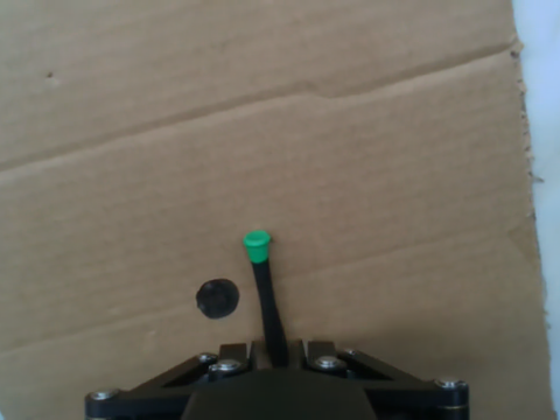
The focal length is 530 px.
From the viewpoint of this photo, point column 413, row 194 is 24.1 cm away.
Comparing point column 426, row 62 and point column 457, row 274, the more distant object is point column 457, row 274.
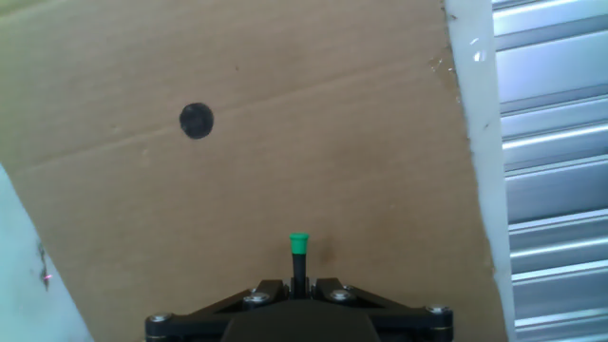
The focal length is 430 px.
From the viewpoint of this photo, point column 268, row 254 is 29.1 cm away.
